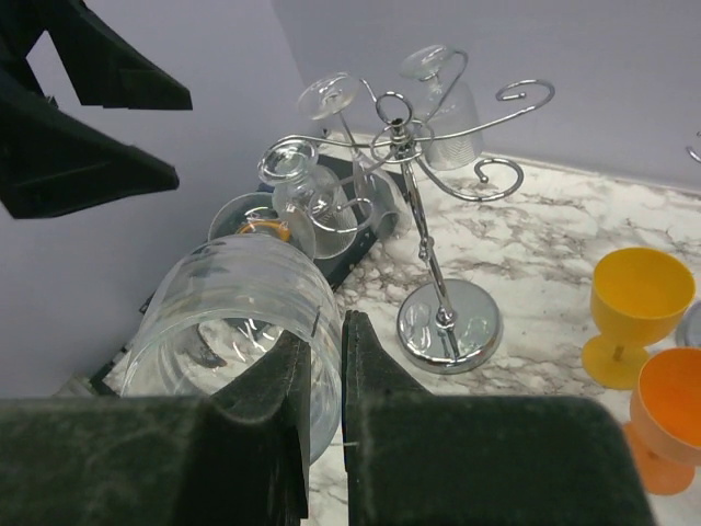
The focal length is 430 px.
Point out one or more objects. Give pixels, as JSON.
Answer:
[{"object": "clear wine glass", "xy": [236, 318]}]

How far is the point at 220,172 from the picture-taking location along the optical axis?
2.872 ft

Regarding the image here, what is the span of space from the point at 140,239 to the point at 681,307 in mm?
799

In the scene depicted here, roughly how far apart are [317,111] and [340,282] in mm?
336

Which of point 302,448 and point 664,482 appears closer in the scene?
point 302,448

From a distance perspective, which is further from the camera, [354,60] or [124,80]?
[354,60]

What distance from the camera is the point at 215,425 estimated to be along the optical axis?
0.132 ft

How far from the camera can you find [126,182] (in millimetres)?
243

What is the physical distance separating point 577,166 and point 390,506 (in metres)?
0.83

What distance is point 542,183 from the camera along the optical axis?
2.411ft

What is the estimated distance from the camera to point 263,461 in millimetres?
52

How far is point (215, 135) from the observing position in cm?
84.2

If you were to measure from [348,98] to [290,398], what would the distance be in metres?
0.39

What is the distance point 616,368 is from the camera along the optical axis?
509mm

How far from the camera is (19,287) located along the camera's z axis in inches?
25.61

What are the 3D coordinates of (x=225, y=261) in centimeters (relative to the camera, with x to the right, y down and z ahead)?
(-4.4, -0.2, 14.6)

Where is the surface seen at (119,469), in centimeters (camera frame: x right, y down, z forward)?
(-1.7, 1.4, 3.0)

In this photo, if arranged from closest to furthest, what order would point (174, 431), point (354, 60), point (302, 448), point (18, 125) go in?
point (174, 431) < point (302, 448) < point (18, 125) < point (354, 60)
